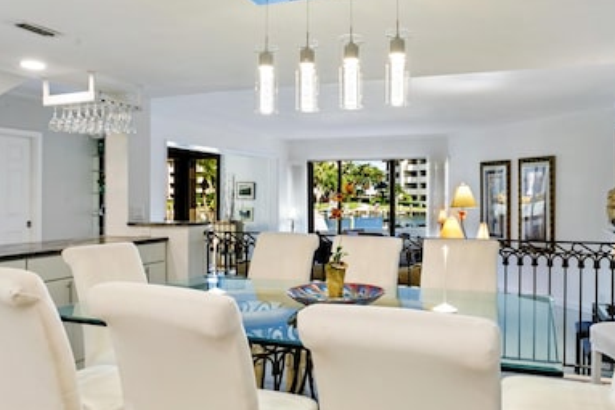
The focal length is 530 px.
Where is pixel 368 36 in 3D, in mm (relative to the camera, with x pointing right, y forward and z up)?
(352, 3004, 955)

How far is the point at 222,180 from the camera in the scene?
8879 mm

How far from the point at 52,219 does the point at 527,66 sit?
5.14 m

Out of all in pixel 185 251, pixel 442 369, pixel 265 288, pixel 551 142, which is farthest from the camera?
pixel 551 142

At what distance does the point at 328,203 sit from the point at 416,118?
3.63 metres

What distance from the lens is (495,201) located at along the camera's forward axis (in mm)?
7784

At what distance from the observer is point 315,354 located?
1304mm

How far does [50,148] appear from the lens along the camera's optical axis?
6122 mm

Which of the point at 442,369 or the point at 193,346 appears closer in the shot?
the point at 442,369

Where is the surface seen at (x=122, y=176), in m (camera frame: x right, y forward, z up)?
(-1.52, 4.60, 0.24)

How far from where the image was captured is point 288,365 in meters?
3.36

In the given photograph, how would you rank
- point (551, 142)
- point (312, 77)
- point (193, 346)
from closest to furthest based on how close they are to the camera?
point (193, 346) → point (312, 77) → point (551, 142)

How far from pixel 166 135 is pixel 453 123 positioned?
398 centimetres

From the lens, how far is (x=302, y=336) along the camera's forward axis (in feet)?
4.18

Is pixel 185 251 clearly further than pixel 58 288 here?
Yes

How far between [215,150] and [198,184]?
1.98ft

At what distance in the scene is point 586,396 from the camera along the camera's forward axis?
1917 mm

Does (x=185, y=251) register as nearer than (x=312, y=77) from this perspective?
No

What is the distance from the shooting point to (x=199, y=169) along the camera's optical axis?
332 inches

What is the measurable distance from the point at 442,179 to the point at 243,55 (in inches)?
253

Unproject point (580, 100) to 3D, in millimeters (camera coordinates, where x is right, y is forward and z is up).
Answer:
(3061, 5718, 1171)

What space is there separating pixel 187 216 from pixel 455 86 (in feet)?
15.4

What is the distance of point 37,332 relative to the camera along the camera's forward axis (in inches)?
68.7
